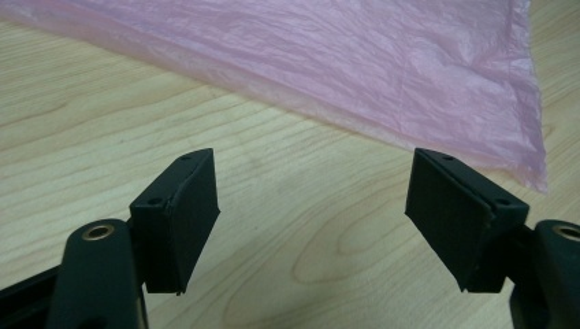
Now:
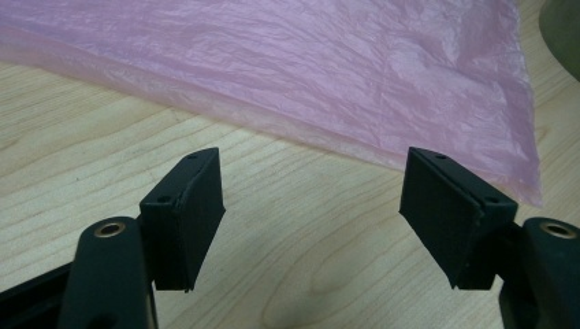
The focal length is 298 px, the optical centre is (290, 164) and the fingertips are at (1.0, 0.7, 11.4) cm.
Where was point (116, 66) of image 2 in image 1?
[159, 43]
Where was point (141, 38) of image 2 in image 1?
[180, 20]
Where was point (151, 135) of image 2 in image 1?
[189, 107]
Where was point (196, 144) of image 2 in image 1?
[231, 118]
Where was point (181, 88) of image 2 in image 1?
[219, 66]
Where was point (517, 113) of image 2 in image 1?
[526, 110]
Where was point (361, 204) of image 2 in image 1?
[383, 180]
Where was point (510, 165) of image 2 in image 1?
[520, 154]
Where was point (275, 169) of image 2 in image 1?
[304, 144]
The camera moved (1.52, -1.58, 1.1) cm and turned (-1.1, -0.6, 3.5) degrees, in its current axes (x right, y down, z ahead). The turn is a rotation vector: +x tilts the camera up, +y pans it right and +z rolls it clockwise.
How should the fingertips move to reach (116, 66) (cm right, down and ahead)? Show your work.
Match in image 1: (159, 43)
Lens distortion: small
Corrected for the turn = (159, 43) rotated by (1.1, 0.6, -3.5) degrees = (154, 45)
Disparity in x = 154 - 116 = 38 px
Pixels from centre = 154 - 290 = -136 px
Depth = (focal length * move right - pixels from centre * move ahead) / disparity = (298 * 1.52 - (-136) * 1.1) / 38 = (452.96 - (-149.6)) / 38 = 602.56 / 38 = 15.9 cm
Right of the camera = (x - centre x) * depth / focal length = (116 - 290) * 15.9 / 298 = -9.3 cm
Down from the camera = (y - centre y) * depth / focal length = (66 - 164) * 15.9 / 298 = -5.2 cm
From the fingertips = (right, down, depth) - fingertips = (-9.3, -5.2, 15.9) - (1.0, 0.7, 11.4) = (-10.3, -5.9, 4.5) cm
Between the fingers? no
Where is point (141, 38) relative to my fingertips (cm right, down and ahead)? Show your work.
Match in image 1: (180, 20)
Lens distortion: small
Corrected for the turn = (180, 20) rotated by (1.1, 0.6, -3.5) degrees = (174, 20)
Disparity in x = 174 - 141 = 33 px
Pixels from centre = 174 - 290 = -116 px
Depth = (focal length * move right - pixels from centre * move ahead) / disparity = (298 * 1.52 - (-116) * 1.1) / 33 = (452.96 - (-127.6)) / 33 = 580.56 / 33 = 17.6 cm
Right of the camera = (x - centre x) * depth / focal length = (141 - 290) * 17.6 / 298 = -8.8 cm
Down from the camera = (y - centre y) * depth / focal length = (38 - 164) * 17.6 / 298 = -7.4 cm
From the fingertips = (right, down, depth) - fingertips = (-8.8, -7.4, 17.6) - (1.0, 0.7, 11.4) = (-9.8, -8.1, 6.2) cm
Between the fingers? no
